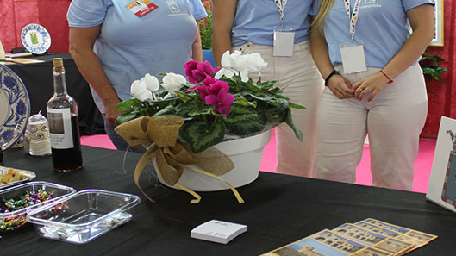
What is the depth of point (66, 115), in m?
1.564
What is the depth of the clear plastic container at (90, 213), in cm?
123.7
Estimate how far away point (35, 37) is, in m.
5.070
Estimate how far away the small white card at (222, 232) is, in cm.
112.4
